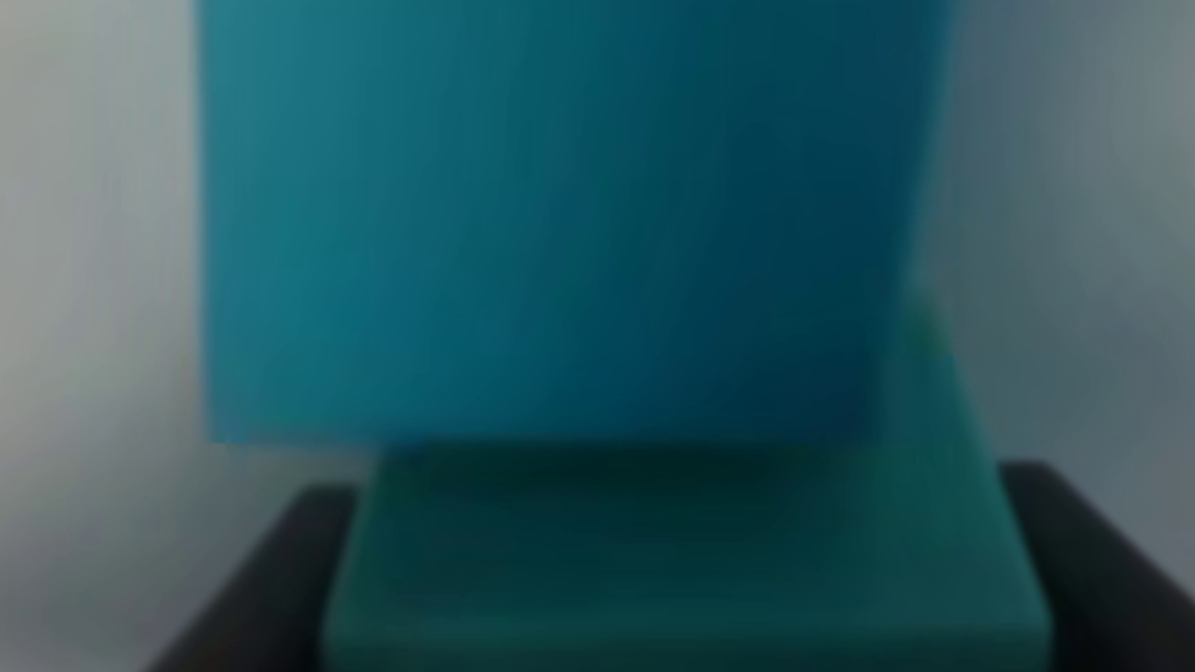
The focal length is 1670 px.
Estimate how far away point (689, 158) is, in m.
0.096
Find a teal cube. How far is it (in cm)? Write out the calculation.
Position in the image: (684, 626)
Endpoints: (345, 556), (1028, 556)
Size in pixels = 1028 - 345 = 683 px
Real size ~ 4.5 cm
Distance = focal length * real size / size in pixels = 1670 * 4.5 / 683 = 11.0 cm
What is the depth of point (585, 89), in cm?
9.4
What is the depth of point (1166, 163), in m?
0.136
